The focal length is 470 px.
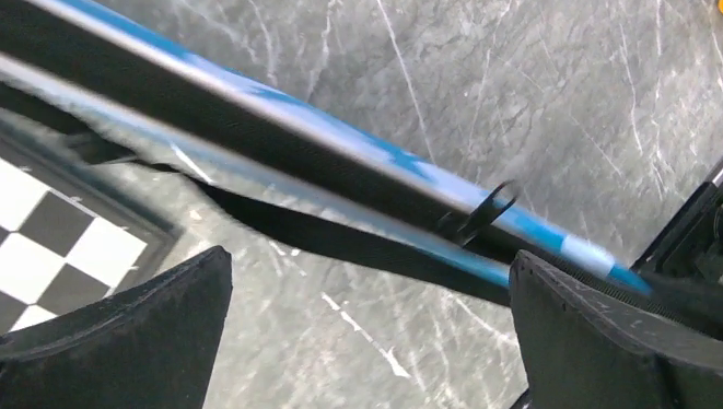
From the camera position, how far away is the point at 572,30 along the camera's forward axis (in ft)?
1.44

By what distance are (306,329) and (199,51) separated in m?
0.23

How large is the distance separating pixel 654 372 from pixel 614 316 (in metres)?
0.03

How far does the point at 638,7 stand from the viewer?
45.5 cm

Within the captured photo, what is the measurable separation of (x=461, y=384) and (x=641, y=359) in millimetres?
393

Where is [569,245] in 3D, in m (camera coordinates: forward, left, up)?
(0.187, -0.085, -0.017)

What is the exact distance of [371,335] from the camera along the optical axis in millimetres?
409

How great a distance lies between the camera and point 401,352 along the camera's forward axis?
0.42 m

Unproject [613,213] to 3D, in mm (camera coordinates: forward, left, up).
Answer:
(461, -255, -9)

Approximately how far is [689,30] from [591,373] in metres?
0.54

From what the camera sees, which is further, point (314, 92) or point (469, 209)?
point (314, 92)

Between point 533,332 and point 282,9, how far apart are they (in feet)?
1.10

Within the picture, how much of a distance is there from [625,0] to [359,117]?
30.1 centimetres

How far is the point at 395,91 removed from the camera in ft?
1.32

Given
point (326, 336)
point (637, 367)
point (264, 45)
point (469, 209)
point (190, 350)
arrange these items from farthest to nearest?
point (326, 336)
point (264, 45)
point (469, 209)
point (190, 350)
point (637, 367)

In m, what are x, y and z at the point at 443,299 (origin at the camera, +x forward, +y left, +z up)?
(0.423, -0.075, -0.085)

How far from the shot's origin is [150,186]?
0.36m

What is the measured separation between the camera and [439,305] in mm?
422

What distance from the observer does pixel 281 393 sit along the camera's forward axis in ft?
1.29

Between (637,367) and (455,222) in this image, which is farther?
(455,222)

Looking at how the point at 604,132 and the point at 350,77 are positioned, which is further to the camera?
the point at 604,132

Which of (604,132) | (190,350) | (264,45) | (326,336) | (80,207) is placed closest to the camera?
(190,350)

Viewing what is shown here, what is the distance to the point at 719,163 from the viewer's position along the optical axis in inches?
19.46
